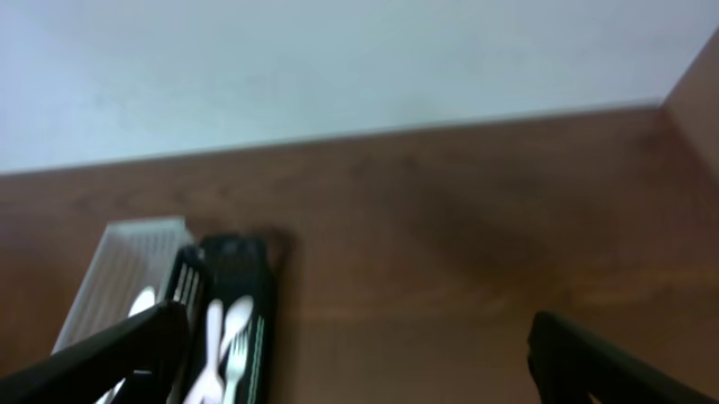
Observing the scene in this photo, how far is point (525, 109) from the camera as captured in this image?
64.4cm

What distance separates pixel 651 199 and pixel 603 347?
1.992ft

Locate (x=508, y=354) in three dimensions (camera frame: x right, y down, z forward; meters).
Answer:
(0.187, 0.189, 0.445)

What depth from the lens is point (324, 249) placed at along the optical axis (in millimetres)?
563

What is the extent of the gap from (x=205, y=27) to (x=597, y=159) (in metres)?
0.636

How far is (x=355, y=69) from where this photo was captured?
22.42 inches

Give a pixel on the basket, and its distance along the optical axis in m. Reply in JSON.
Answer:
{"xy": [261, 303], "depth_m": 0.511}

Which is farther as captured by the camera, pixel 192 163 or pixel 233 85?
pixel 192 163

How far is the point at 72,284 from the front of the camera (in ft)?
1.919

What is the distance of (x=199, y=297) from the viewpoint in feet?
1.701

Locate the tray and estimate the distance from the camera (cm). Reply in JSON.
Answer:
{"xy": [107, 275], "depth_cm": 51.0}

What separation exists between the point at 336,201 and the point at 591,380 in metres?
0.547

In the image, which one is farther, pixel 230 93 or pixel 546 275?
pixel 230 93

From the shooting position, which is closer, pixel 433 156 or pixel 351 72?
pixel 351 72

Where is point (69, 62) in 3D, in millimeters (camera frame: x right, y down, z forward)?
(-437, -210, 549)

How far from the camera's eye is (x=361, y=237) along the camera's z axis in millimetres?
566

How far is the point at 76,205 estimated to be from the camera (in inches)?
26.95

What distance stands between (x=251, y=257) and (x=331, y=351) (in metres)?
0.168

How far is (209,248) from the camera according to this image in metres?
0.496
